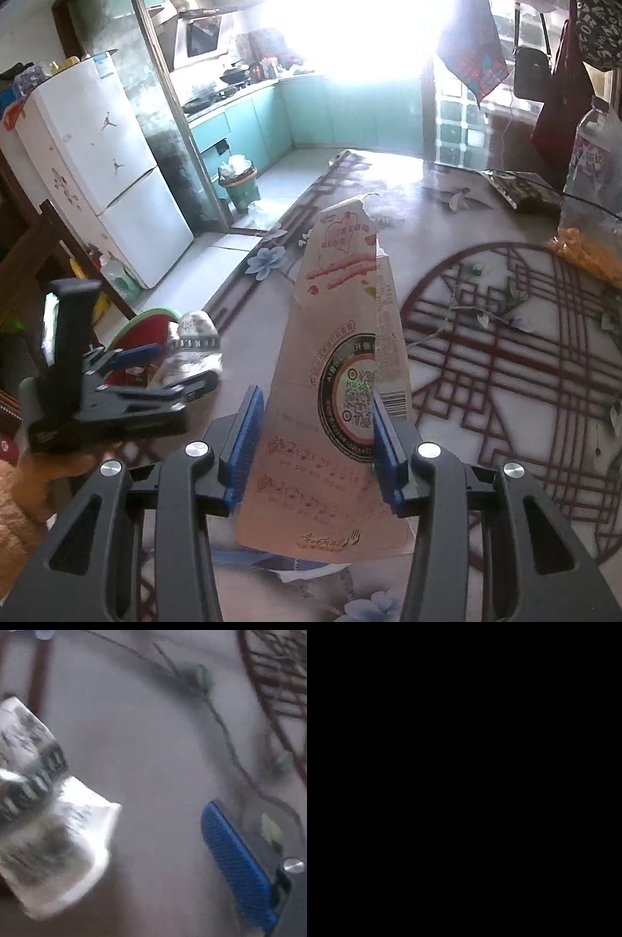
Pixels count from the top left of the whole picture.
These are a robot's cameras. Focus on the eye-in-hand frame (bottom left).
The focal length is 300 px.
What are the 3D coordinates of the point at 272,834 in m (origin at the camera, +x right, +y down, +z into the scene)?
(0.085, 0.039, 0.202)

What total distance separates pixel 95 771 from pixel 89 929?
89 mm

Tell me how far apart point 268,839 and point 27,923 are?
0.157 meters

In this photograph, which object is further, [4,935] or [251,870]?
[4,935]

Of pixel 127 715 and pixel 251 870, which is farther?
pixel 127 715

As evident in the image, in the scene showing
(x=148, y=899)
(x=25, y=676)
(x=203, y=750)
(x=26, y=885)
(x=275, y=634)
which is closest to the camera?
(x=26, y=885)

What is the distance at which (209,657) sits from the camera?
0.822 feet

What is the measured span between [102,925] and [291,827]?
5.86 inches

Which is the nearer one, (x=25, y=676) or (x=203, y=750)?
(x=25, y=676)

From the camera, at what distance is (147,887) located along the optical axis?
0.159m

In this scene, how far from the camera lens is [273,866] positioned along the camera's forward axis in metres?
0.086

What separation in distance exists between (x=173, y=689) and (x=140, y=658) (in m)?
0.036

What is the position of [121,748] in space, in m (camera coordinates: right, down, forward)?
(-0.020, -0.022, 0.184)

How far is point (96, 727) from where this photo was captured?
18.3 cm

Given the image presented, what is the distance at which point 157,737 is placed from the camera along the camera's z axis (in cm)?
19.6

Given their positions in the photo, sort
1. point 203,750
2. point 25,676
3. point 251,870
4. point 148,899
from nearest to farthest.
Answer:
point 251,870 < point 148,899 < point 25,676 < point 203,750

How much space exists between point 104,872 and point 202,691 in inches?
6.06

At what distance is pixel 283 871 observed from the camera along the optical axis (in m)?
0.081

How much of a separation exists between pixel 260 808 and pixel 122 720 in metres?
0.115

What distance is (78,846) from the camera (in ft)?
0.370

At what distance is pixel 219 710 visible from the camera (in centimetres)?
22.7

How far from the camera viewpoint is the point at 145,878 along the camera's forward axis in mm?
160

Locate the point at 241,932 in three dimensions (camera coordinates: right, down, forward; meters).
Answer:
(0.059, 0.094, 0.168)
